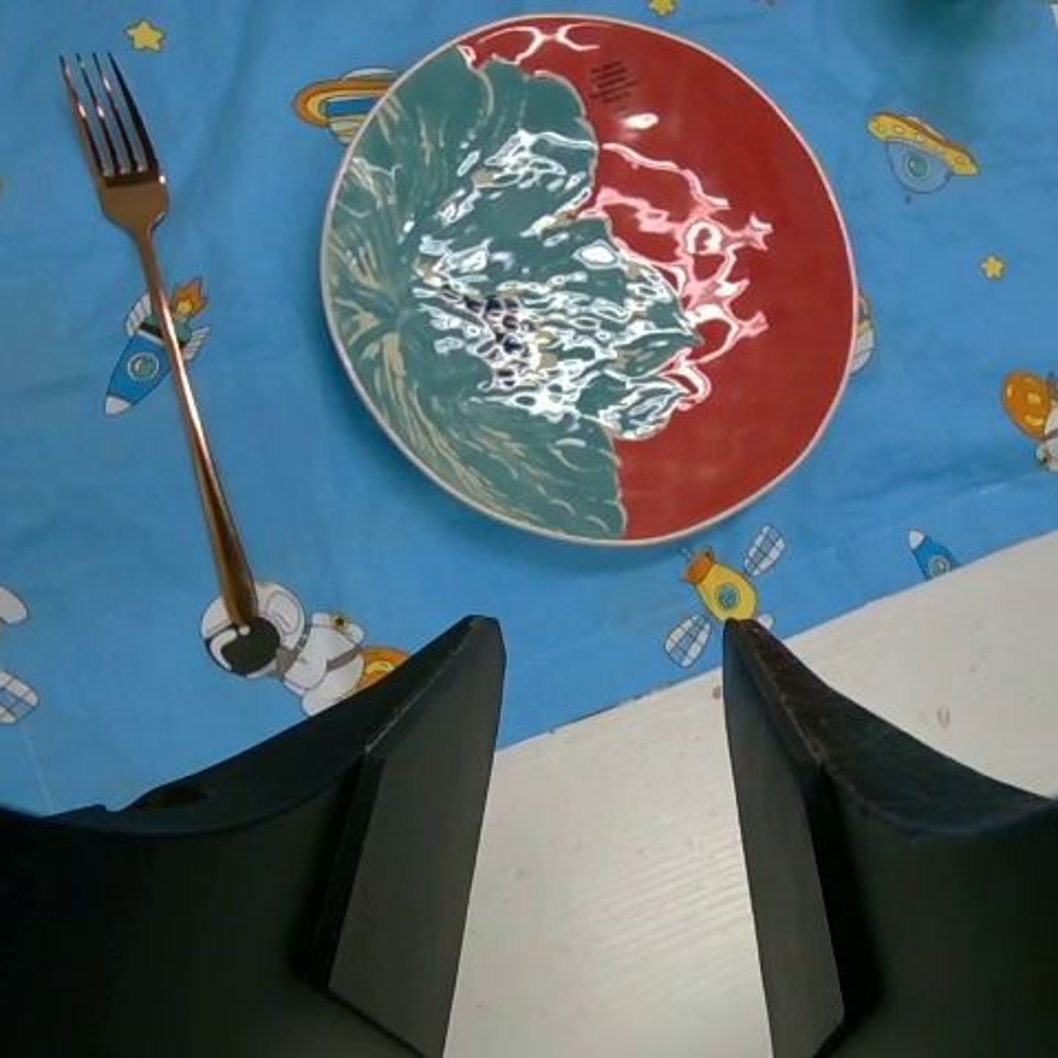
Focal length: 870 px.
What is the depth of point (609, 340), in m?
0.353
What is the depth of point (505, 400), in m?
0.339
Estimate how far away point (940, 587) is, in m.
0.391
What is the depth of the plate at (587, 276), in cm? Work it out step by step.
Physical size ≈ 21.2 cm
Opposite edges: (425, 61), (755, 500)
Size in the image = √((755 − 425)² + (500 − 61)²) = 549 px
Depth = focal length × physical size / size in the image = 870 × 21.2 / 549 = 33.6 cm
